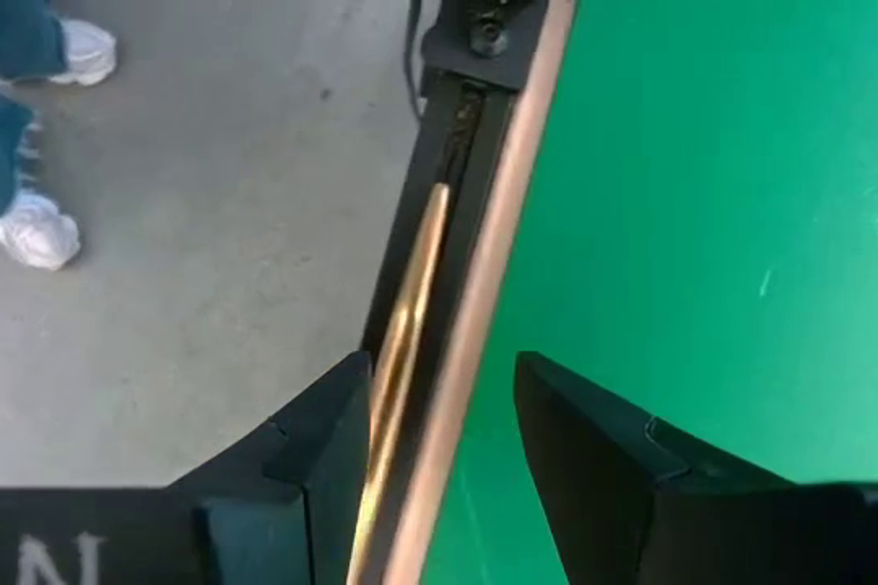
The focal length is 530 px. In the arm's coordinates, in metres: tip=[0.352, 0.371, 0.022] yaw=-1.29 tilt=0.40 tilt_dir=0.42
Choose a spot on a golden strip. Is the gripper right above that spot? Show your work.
Golden strip: pixel (417, 309)
Where the gripper would land: (452, 378)
Error right in the picture ≈ -0.008 m
Error up in the picture ≈ 0.015 m
Picture right, in the arm's axes = (cos(yaw), sin(yaw)) = (cos(-1.29), sin(-1.29)) = (0.277, -0.961)
Picture up, in the arm's axes = (-sin(yaw), cos(yaw)) = (0.961, 0.277)
Move = error right × picture right + error up × picture up = -0.008 × (0.277, -0.961) + 0.015 × (0.961, 0.277) = (0.012, 0.012) m
Target = tip + move = (0.352, 0.371) + (0.012, 0.012) = (0.364, 0.383) m
Distance to move = √(0.012² + 0.012²) = 0.017 m
Lined up (within 0.02 m)? 0.017 < 0.02, so yes
